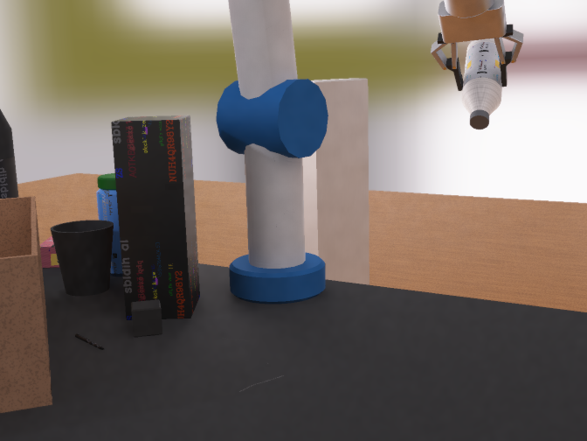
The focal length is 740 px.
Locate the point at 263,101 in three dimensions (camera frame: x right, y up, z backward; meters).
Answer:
(-0.032, 0.124, -0.772)

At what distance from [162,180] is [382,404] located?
1.058 ft

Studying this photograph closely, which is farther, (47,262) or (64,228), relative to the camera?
(47,262)

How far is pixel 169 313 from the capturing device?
2.511 feet

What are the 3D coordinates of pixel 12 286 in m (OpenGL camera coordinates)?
(-0.210, -0.049, -0.548)

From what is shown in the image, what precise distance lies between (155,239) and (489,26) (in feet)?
2.025

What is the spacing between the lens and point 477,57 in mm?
1190

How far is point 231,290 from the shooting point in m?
0.842

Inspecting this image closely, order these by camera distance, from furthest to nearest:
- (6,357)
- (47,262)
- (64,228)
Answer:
(47,262)
(64,228)
(6,357)

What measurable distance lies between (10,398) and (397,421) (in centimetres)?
29.3

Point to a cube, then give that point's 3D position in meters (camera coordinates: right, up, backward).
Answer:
[147, 318], at (-0.142, -0.095, -0.714)

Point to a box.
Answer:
(156, 213)

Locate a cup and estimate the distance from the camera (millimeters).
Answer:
(84, 255), 841 millimeters

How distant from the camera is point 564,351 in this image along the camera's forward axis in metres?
0.652

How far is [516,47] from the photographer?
3.626ft

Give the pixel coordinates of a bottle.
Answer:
(481, 82)

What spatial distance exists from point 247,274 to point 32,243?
0.274 metres

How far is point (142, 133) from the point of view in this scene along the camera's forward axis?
728 millimetres

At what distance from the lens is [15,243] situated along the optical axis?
0.826 meters

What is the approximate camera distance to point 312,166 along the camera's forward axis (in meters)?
1.958
